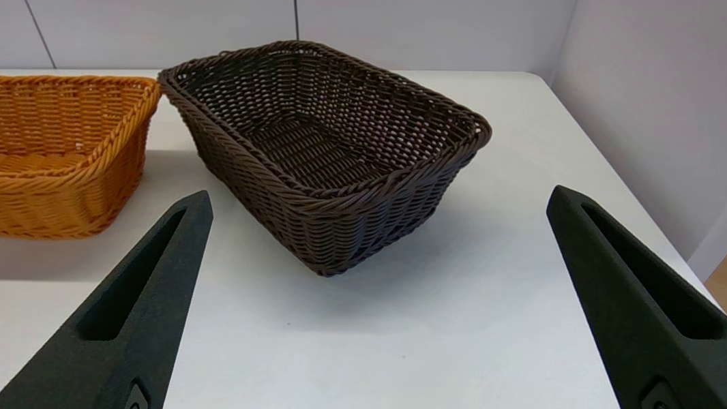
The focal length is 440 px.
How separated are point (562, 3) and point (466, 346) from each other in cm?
56.9

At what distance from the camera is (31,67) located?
27.58 inches

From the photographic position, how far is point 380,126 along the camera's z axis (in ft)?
1.518

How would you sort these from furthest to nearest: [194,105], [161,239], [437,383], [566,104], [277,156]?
[566,104] → [277,156] → [194,105] → [437,383] → [161,239]

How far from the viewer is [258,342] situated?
0.974 feet

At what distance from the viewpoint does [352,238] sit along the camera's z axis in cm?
32.1

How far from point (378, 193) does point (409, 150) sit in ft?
0.514

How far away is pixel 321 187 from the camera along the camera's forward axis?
1.444 feet

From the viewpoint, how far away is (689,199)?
0.441 meters

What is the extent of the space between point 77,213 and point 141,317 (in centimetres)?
34.9

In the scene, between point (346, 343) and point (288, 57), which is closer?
point (346, 343)

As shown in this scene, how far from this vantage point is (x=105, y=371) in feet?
0.215

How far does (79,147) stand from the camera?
1.614 ft

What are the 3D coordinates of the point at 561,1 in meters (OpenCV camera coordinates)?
(0.282, -0.291, 0.655)

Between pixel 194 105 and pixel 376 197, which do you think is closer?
pixel 376 197

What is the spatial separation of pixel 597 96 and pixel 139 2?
658 millimetres

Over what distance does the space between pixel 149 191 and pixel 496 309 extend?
0.353 meters

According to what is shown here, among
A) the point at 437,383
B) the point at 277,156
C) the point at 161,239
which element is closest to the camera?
the point at 161,239

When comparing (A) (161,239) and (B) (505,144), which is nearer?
(A) (161,239)

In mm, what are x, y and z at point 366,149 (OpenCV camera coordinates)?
(2, -59, 483)

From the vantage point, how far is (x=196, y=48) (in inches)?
26.96

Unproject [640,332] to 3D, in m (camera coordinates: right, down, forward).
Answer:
(0.053, 0.025, 0.085)
